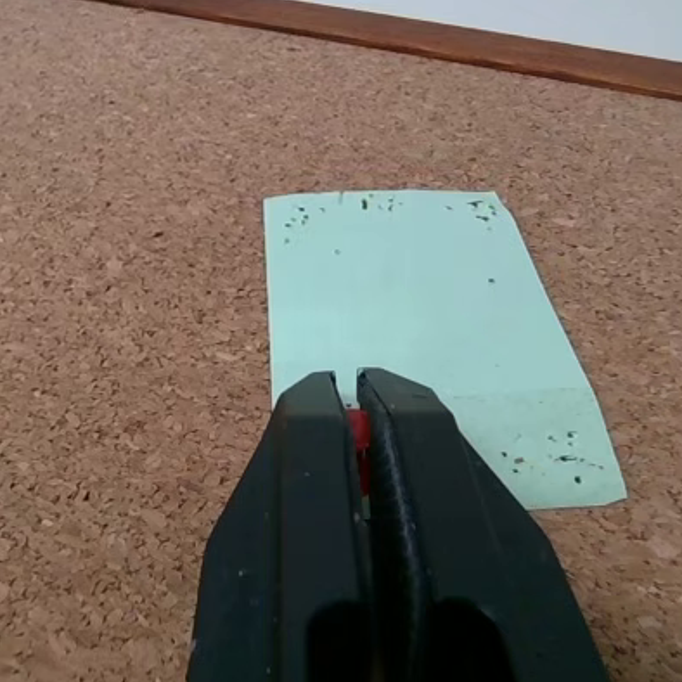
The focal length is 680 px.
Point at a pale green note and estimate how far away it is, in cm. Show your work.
Pixel: (416, 284)
Edges: (272, 358), (568, 344)
Span in pixels = √((568 - 272)² + (358 - 344)²) = 296 px
Real span ≈ 5.1 cm
Distance = focal length · real span / span in pixels = 680 · 5.1 / 296 = 11.7 cm
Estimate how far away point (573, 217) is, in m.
0.14
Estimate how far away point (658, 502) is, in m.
0.10
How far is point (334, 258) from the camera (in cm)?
13.1
